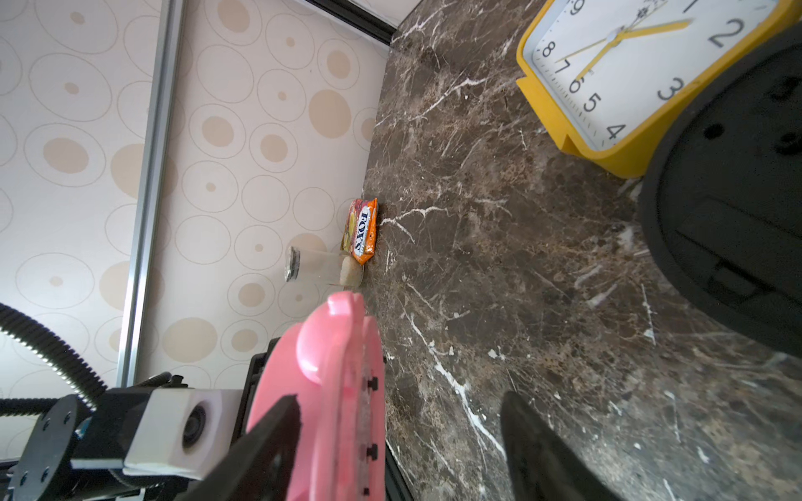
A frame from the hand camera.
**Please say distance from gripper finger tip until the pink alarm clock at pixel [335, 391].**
0.024 m

